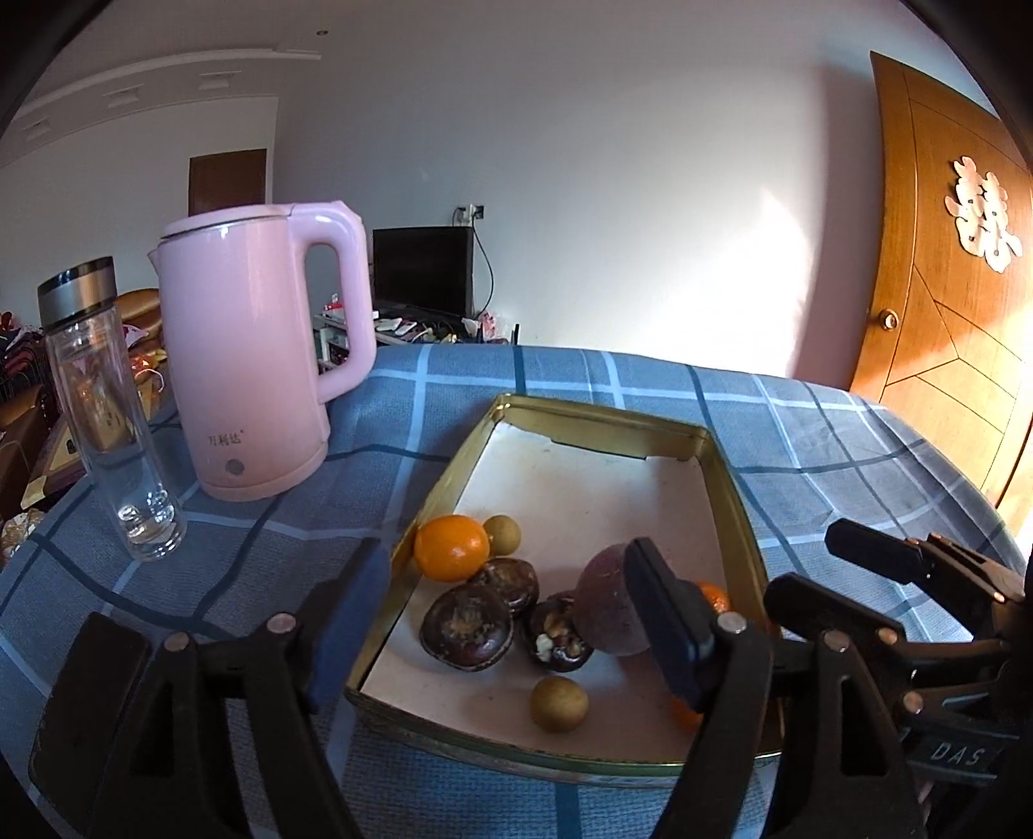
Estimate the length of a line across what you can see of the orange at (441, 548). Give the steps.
Actual size ≈ 4.1 cm
Endpoints: (413, 548), (492, 548)
Apparent size = 492 − 413 = 79 px
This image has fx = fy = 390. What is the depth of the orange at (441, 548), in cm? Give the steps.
Distance = focal length × actual size ÷ apparent size = 390 × 4.1 ÷ 79 = 20.2 cm
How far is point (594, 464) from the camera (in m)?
0.341
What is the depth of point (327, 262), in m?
2.679
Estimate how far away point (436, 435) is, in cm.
36.6
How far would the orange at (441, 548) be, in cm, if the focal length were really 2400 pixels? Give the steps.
Distance = focal length × actual size ÷ apparent size = 2400 × 4.1 ÷ 79 = 124.6 cm
